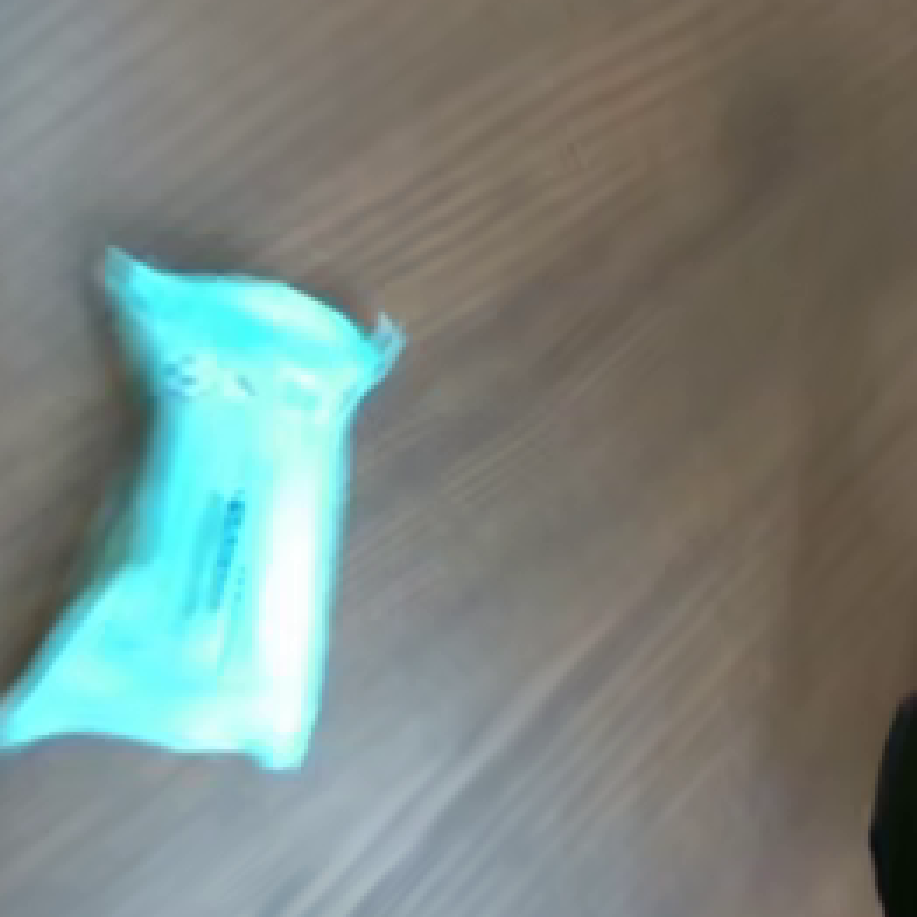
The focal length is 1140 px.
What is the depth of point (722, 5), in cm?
36.7
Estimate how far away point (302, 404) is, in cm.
29.4
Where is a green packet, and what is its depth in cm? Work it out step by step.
Position in the image: (176, 666)
Endpoints: (148, 742), (252, 281)
Apparent size = sqrt((252 - 148)^2 + (742 - 281)^2) = 473 px
True size ≈ 12.5 cm
Depth = focal length * true size / apparent size = 1140 * 12.5 / 473 = 30.1 cm
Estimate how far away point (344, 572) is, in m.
0.34
